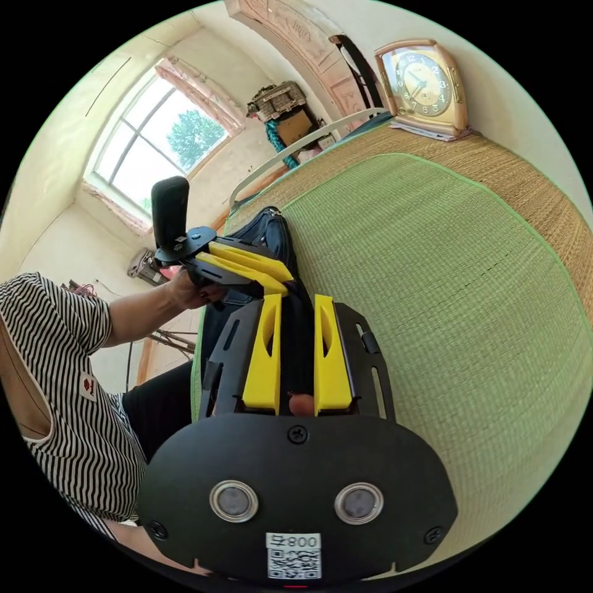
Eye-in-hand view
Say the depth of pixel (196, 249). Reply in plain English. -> Maybe 6.6 inches.
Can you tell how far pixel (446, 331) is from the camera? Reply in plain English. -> 5.8 inches, roughly.
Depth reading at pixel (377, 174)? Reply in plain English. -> It's 12.7 inches away.
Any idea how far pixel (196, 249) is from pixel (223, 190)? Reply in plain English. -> Roughly 118.6 inches.
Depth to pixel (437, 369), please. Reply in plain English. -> 5.4 inches from the camera.
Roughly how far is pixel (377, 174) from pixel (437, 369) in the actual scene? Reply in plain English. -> 16.4 inches
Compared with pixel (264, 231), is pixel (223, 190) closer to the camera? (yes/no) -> no
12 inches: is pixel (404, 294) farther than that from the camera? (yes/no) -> no
